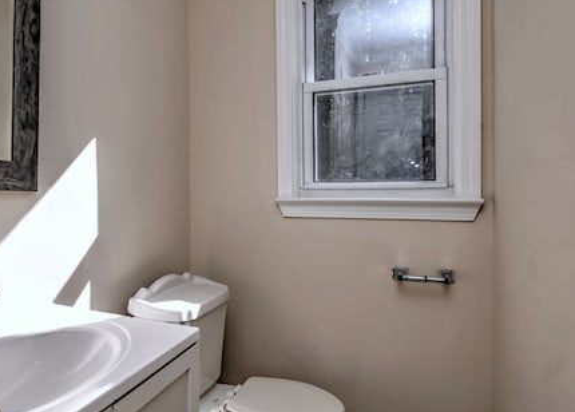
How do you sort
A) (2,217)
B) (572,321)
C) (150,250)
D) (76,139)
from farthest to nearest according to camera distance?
(150,250), (76,139), (2,217), (572,321)

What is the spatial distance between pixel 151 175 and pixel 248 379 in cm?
92

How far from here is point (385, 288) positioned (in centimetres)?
150

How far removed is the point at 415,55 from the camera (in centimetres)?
150

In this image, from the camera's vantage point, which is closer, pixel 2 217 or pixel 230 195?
pixel 2 217

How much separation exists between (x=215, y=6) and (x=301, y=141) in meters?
0.75

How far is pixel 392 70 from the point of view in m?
1.52

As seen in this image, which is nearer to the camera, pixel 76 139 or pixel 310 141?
pixel 76 139

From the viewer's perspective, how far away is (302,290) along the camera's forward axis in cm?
161

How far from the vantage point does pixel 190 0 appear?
66.6 inches

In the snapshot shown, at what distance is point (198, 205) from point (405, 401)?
1.18m

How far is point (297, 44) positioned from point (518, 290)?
1.20 m

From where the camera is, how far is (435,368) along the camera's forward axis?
1475 millimetres

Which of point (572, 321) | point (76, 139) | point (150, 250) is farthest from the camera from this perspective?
point (150, 250)

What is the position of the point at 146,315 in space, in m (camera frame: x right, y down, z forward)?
(-0.47, 0.36, 1.24)

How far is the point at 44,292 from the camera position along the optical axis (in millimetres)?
1025

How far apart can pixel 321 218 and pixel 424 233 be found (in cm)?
40

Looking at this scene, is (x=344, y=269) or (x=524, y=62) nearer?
(x=524, y=62)

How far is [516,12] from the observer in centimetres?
107

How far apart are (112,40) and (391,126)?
110 cm

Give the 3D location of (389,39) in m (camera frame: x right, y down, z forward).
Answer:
(0.42, -0.69, 1.53)

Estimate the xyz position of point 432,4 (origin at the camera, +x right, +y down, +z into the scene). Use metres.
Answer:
(0.58, -0.81, 1.47)

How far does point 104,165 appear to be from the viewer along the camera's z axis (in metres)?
1.23
